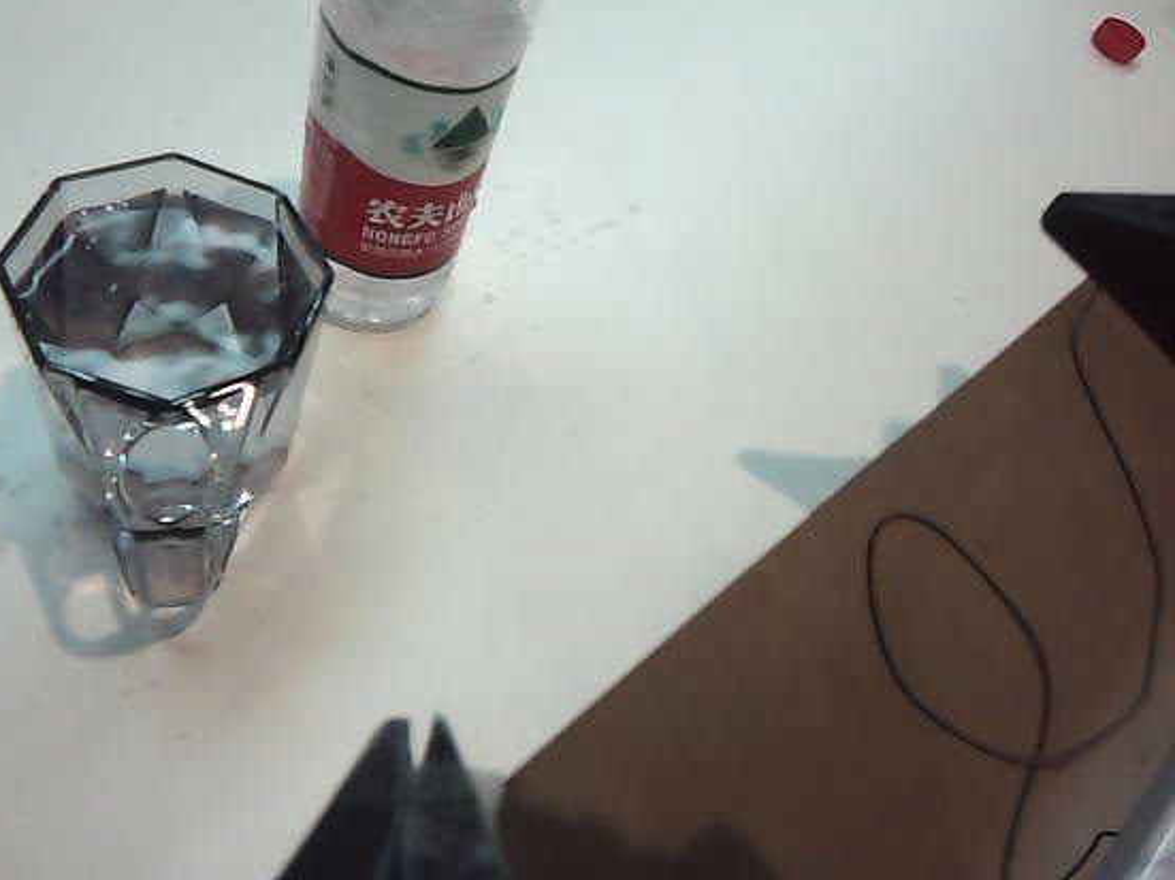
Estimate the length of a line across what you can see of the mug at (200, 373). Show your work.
Physical size ≈ 7.1 cm
Edges: (54, 427), (312, 333)
Size in the image = √((312 - 54)² + (427 - 333)²) = 275 px
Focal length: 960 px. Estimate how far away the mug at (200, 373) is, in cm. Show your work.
Distance = focal length × physical size / size in the image = 960 × 7.1 / 275 = 24.8 cm
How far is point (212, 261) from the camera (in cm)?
27.4
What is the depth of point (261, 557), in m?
0.325
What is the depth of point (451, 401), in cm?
37.8
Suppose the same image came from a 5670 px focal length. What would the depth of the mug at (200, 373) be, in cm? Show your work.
Distance = focal length × physical size / size in the image = 5670 × 7.1 / 275 = 146.4 cm
